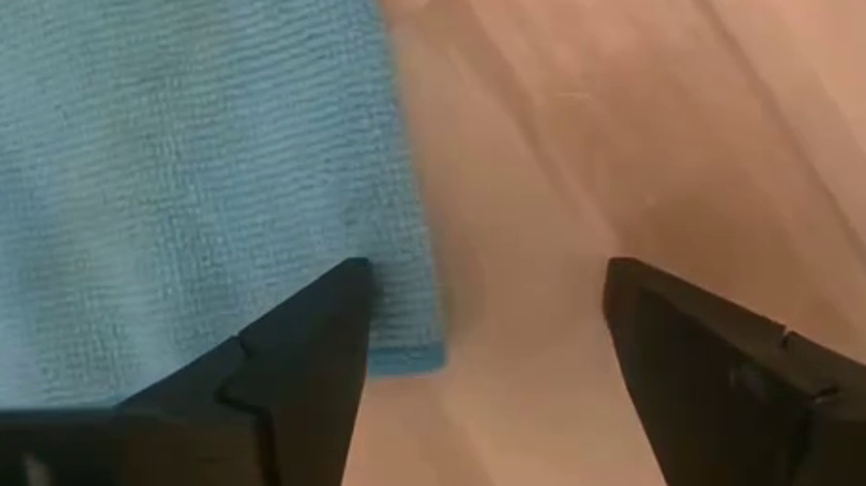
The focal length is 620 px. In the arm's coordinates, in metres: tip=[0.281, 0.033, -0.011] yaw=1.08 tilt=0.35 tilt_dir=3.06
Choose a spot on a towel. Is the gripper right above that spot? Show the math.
Towel: at (116, 150)
Going straight down, the gripper lands at: (491, 272)
Error right in the image ≈ -0.075 m
Error up in the image ≈ 0.021 m
Image right, in the arm's axes = (cos(yaw), sin(yaw)) = (cos(1.08), sin(1.08)) = (0.471, 0.882)
Image up, in the arm's axes = (-sin(yaw), cos(yaw)) = (-0.882, 0.471)
Move = error right × image right + error up × image up = -0.075 × (0.471, 0.882) + 0.021 × (-0.882, 0.471) = (-0.054, -0.056) m
New position = tip + move = (0.281, 0.033) + (-0.054, -0.056) = (0.227, -0.023) m
Length of the move = √((-0.054)² + (-0.056)²) = 0.078 m
Lined up (within 0.02 m)? 0.078 ≥ 0.02, so no
